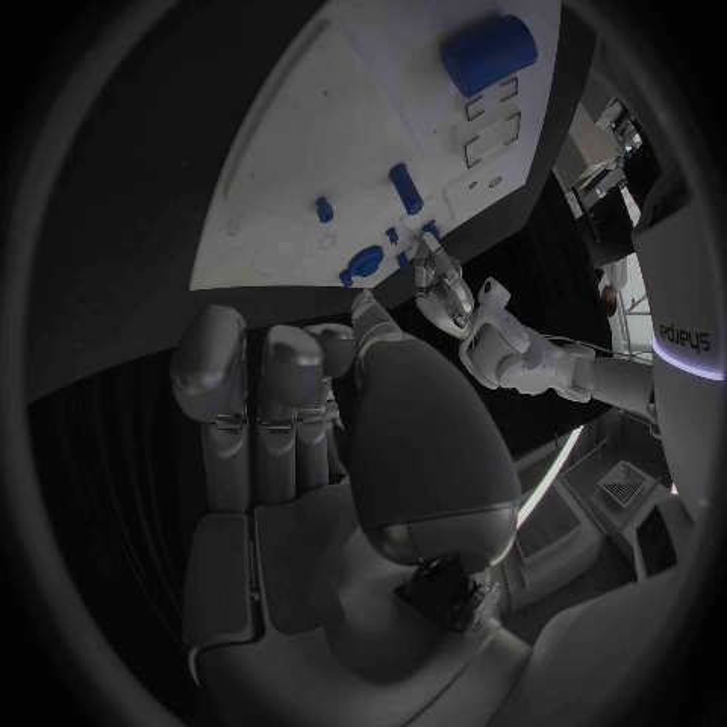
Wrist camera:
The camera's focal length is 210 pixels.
How far away from the viewer does the surface at (x=318, y=290) sit? Answer in mm. Just the number. -> 355
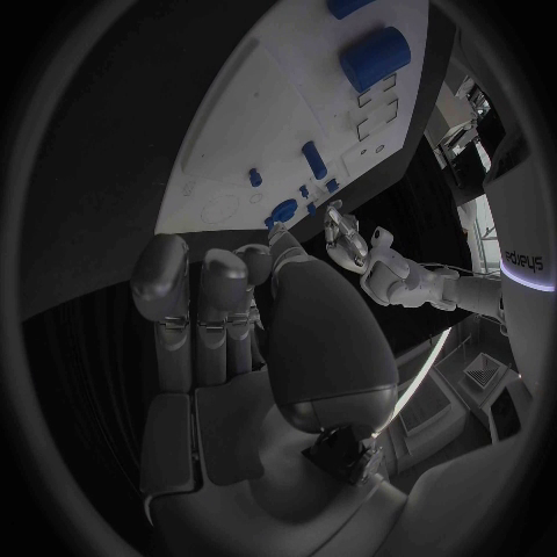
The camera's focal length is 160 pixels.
How far away from the viewer does the surface at (x=263, y=200) sit? Answer in mm. Just the number. -> 263
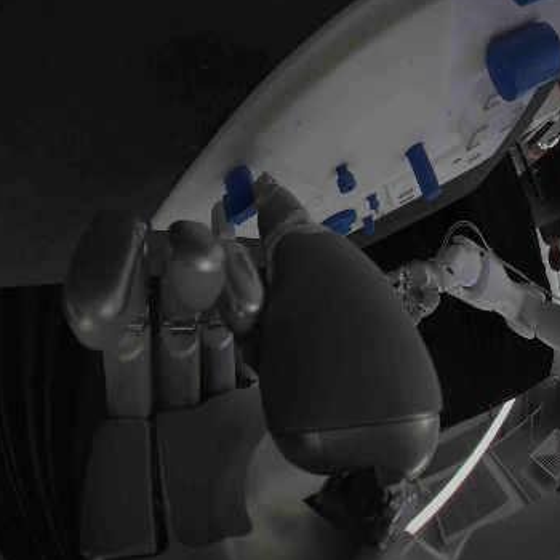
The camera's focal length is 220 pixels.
How far away from the viewer does the surface at (x=284, y=58) sit? Answer in mm. Just the number. -> 77
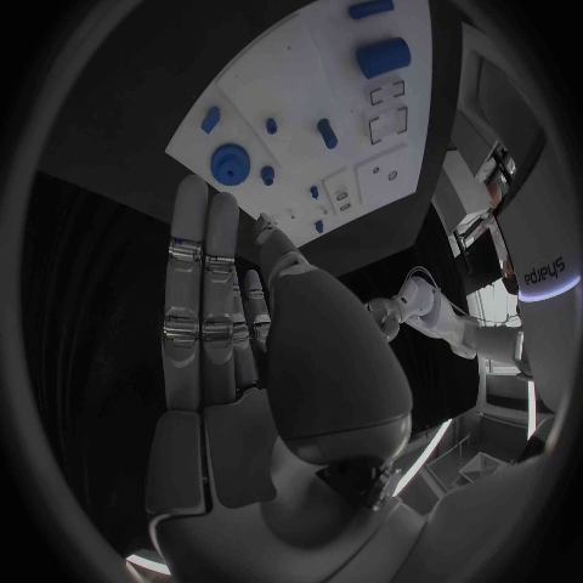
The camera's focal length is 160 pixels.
How far away from the viewer does the surface at (x=243, y=171) sit? Answer in mm. Just the number. -> 221
